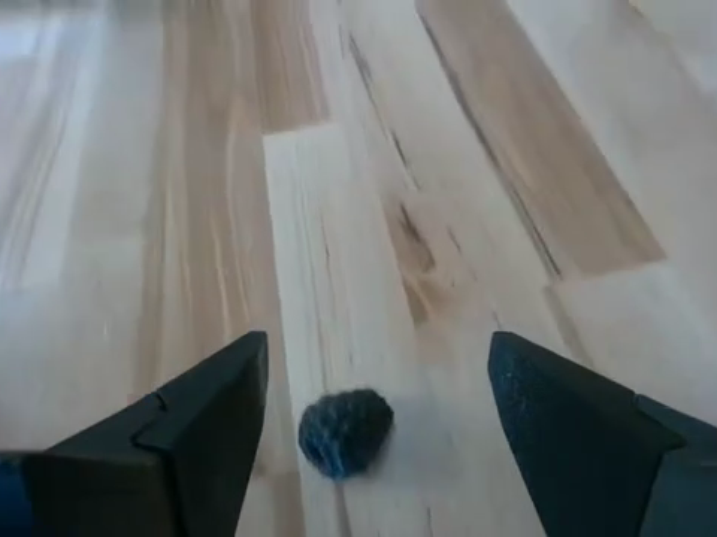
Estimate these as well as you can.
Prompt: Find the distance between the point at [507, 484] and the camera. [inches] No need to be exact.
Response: 5 inches

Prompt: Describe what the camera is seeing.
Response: The camera looks down at a pale wooden surface made of planks in different shades. A small, dark, roundish object with a bumpy look rests on it near the bottom of the view. Two dark gripper fingers reach in from the lower left and lower right, on either side of the object.

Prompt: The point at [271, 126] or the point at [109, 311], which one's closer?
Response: the point at [109, 311]

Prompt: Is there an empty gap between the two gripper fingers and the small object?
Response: Yes, wooden surface can be seen on both sides of the object, between it and the fingers.

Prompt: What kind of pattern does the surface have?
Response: It has a wood grain pattern with lighter and darker planks and some dark streaks.

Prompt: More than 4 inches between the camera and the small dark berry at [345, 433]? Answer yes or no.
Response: yes

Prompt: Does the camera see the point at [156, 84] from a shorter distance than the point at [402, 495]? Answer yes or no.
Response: no

